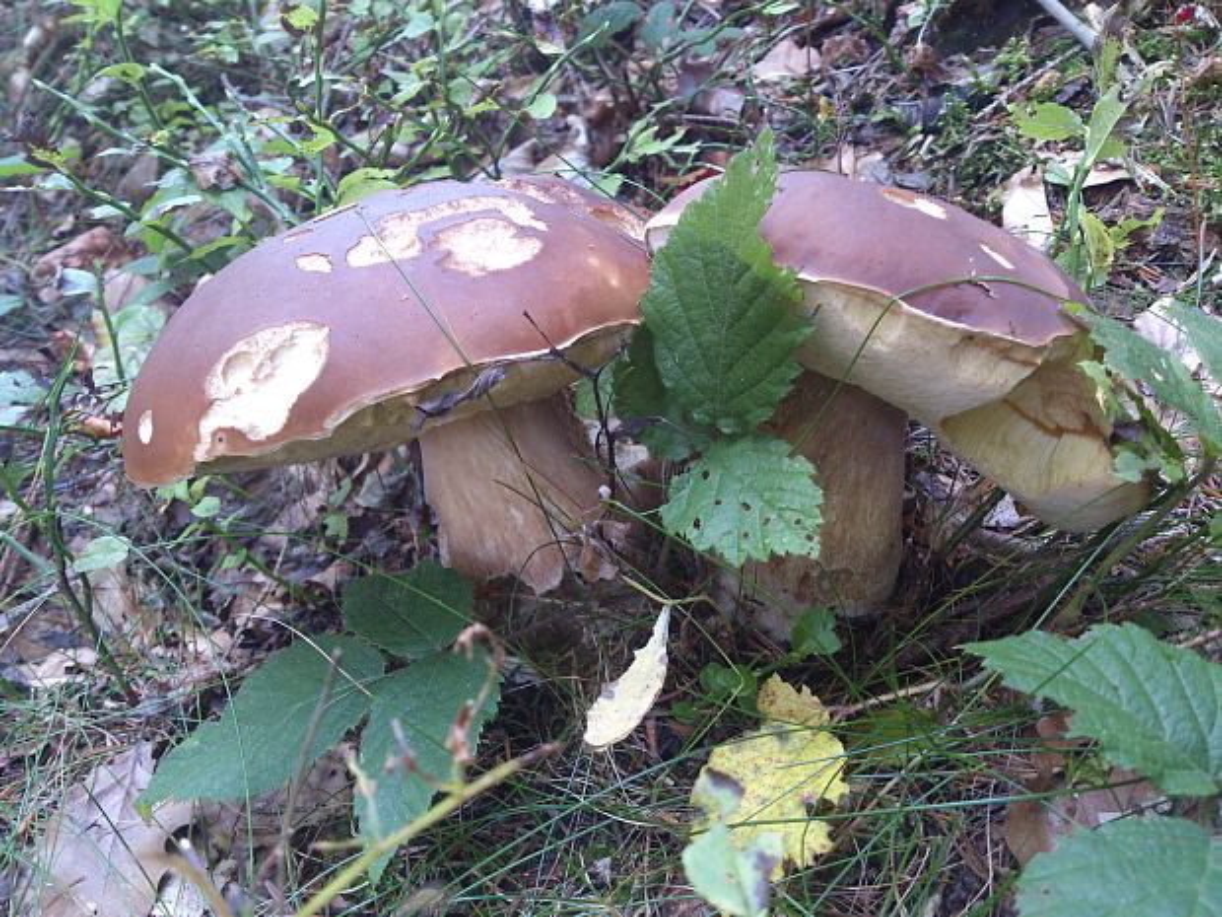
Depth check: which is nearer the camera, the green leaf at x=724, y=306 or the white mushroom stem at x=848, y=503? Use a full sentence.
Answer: Between the green leaf at x=724, y=306 and the white mushroom stem at x=848, y=503, the lens is nearest to the green leaf.
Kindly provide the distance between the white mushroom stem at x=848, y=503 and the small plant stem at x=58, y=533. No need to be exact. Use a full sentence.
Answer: Between the white mushroom stem at x=848, y=503 and the small plant stem at x=58, y=533, the distance is 27 cm.
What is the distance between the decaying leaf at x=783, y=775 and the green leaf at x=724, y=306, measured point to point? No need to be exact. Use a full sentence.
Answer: The decaying leaf at x=783, y=775 and the green leaf at x=724, y=306 are 13 cm apart.
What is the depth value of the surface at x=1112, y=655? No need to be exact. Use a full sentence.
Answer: The z-distance from the camera to the surface at x=1112, y=655 is 33 cm.
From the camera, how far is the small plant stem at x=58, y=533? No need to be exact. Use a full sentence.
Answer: The small plant stem at x=58, y=533 lies at roughly 49 cm from the camera.
